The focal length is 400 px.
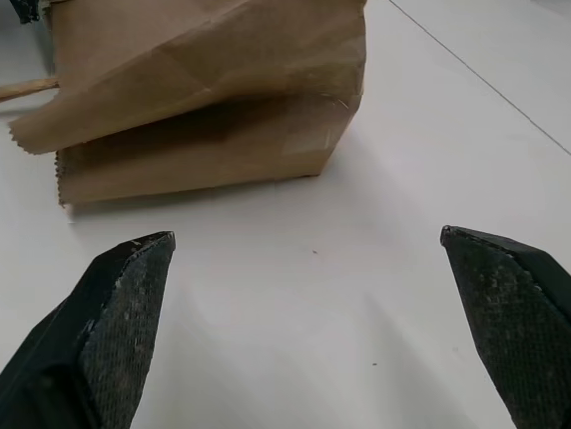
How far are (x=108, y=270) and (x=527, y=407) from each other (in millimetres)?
80

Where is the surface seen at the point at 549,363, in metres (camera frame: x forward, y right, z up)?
(0.067, 0.043, -0.024)

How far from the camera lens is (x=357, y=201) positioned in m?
0.203

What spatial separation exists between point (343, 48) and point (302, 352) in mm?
113

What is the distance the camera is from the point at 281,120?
0.549 feet

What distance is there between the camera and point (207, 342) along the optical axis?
0.472 ft

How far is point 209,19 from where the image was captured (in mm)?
123

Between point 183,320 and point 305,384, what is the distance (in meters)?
0.050

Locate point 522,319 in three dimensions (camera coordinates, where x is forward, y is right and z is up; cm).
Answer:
(7.4, 4.3, -1.9)

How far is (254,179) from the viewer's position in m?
0.182

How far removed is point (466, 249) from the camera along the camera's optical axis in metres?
0.095

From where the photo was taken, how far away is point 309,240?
0.182 m

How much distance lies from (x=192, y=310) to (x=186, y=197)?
0.177 ft

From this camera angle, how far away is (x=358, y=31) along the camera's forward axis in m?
0.141

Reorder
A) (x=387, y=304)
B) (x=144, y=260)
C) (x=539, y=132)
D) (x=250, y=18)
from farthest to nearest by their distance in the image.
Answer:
(x=539, y=132) → (x=387, y=304) → (x=250, y=18) → (x=144, y=260)

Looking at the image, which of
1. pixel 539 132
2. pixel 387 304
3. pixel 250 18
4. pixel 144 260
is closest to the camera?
pixel 144 260

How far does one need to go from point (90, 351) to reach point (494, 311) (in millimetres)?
76

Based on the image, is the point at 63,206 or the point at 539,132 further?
the point at 539,132

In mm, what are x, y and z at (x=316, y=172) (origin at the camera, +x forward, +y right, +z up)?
(195, 15, 21)

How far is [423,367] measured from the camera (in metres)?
0.157

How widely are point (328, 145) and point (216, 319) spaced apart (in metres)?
0.090

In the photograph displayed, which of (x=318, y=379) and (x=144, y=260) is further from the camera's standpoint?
(x=318, y=379)
